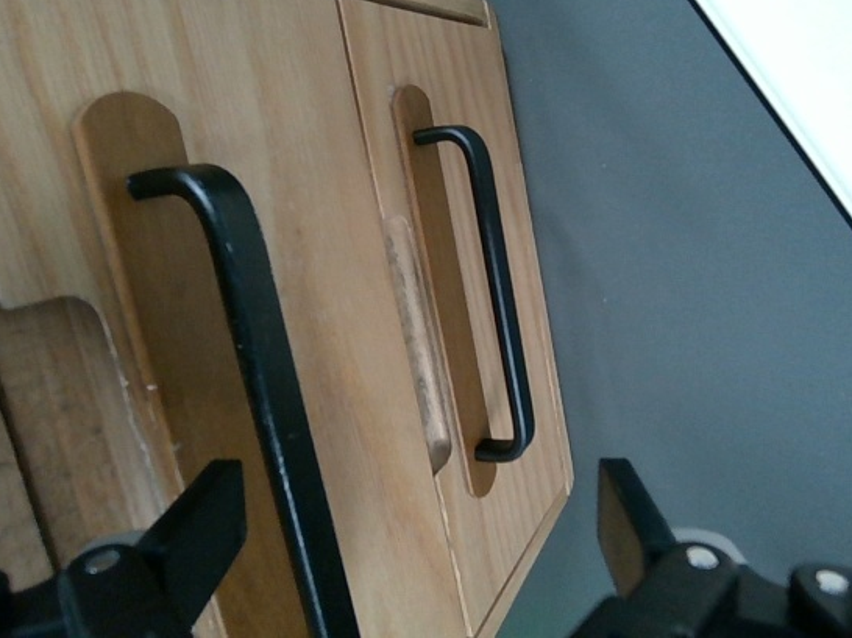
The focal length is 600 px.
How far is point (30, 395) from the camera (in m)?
0.14
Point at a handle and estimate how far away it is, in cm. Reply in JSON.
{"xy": [217, 197], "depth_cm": 14.7}
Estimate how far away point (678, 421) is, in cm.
39.8
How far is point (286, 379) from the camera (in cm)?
15.7
